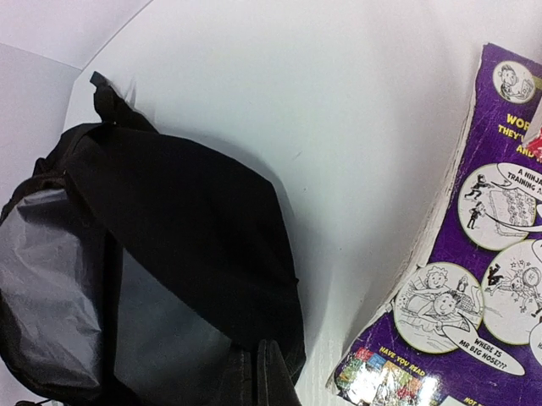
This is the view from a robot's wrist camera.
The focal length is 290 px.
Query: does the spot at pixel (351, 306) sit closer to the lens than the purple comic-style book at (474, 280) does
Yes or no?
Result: No
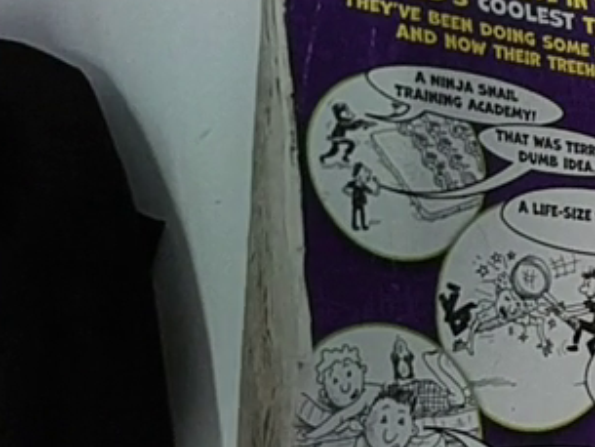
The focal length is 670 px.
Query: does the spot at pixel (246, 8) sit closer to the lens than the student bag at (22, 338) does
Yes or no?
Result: No
